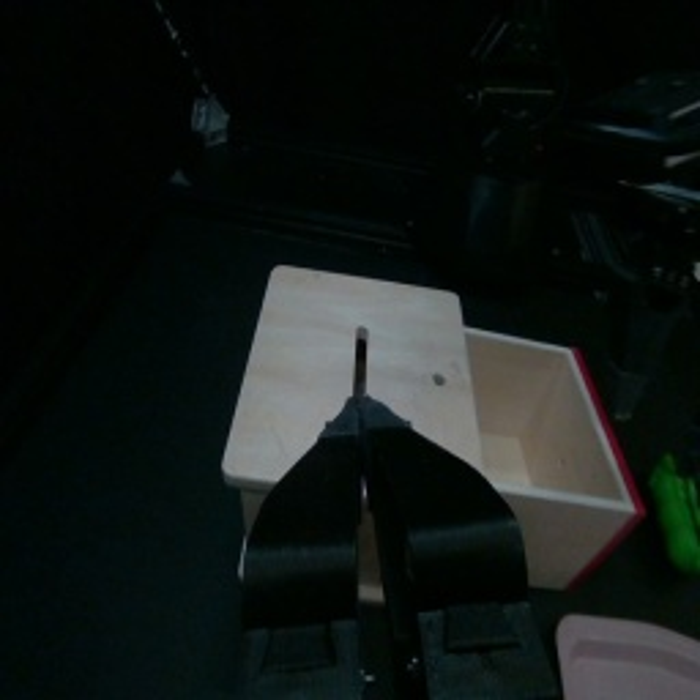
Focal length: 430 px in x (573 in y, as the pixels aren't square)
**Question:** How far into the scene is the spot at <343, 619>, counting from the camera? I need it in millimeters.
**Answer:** Somewhere near 71 mm.

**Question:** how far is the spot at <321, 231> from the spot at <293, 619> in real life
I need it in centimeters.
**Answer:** roughly 59.4 cm

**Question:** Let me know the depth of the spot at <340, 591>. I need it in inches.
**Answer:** 2.8 in or so.

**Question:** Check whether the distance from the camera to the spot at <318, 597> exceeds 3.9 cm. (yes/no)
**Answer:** Yes.

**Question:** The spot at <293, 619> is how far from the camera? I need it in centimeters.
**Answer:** Maybe 7.0 cm.

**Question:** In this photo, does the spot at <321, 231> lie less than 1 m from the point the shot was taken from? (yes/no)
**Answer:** Yes.

